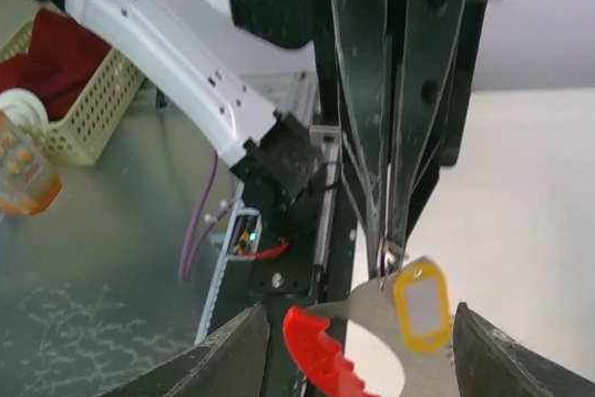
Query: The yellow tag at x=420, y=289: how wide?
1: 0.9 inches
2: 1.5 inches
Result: 1
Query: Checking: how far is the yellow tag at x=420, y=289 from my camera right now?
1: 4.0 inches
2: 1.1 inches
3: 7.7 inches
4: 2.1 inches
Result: 3
